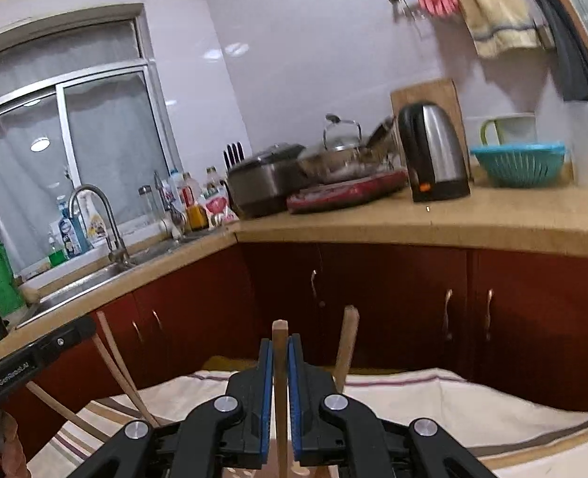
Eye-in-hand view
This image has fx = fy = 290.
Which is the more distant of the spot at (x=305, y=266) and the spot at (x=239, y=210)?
spot at (x=239, y=210)

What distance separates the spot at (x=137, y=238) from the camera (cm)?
121.2

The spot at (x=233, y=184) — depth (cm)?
105.3

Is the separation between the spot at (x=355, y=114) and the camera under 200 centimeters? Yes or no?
yes

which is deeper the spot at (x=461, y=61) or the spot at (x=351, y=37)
spot at (x=351, y=37)

